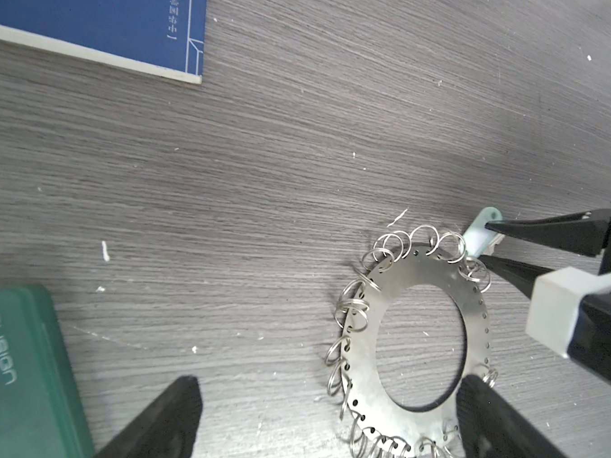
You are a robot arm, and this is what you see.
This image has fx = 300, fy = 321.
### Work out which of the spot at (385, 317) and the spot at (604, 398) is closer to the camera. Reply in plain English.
It looks like the spot at (385, 317) is nearer.

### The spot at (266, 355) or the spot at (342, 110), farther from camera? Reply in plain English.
The spot at (342, 110) is further.

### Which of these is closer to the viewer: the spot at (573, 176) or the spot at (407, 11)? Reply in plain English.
The spot at (407, 11) is the nearer one.

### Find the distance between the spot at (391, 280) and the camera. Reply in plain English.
It's 0.22 metres away.

